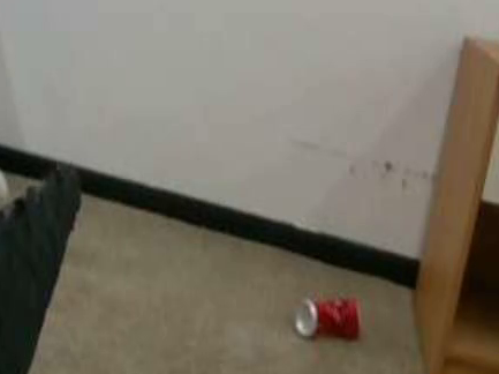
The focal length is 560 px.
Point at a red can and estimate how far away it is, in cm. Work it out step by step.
Location: (331, 316)
Edge pixels: (295, 319), (360, 319)
Size in the image = 360 - 295 = 65 px
Real size ≈ 12.3 cm
Depth = focal length · real size / size in the image = 560 · 12.3 / 65 = 106.0 cm
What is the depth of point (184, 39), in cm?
123.5
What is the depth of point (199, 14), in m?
1.22
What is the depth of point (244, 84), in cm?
123.5
